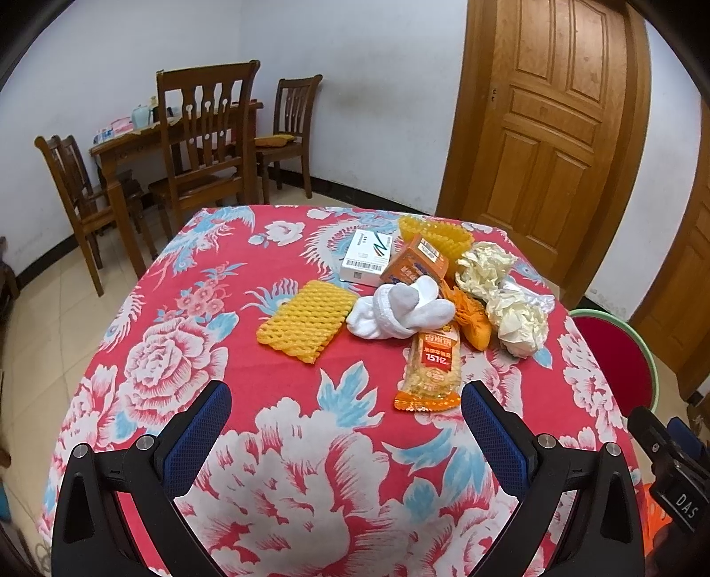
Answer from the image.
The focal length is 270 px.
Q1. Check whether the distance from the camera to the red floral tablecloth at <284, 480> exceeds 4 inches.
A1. yes

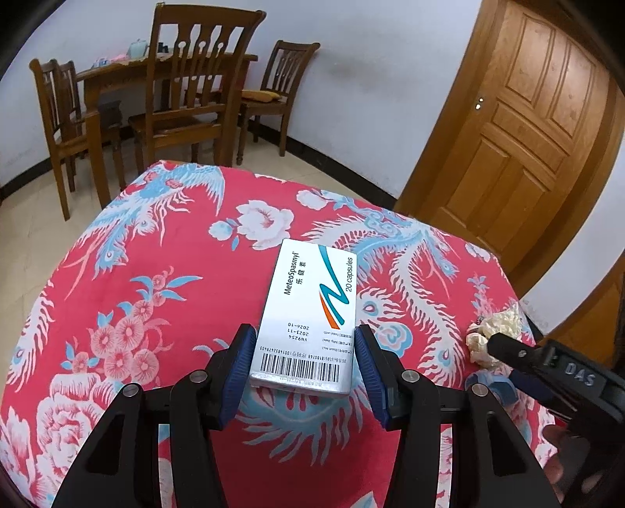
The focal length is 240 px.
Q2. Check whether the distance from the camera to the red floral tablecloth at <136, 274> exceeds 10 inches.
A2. no

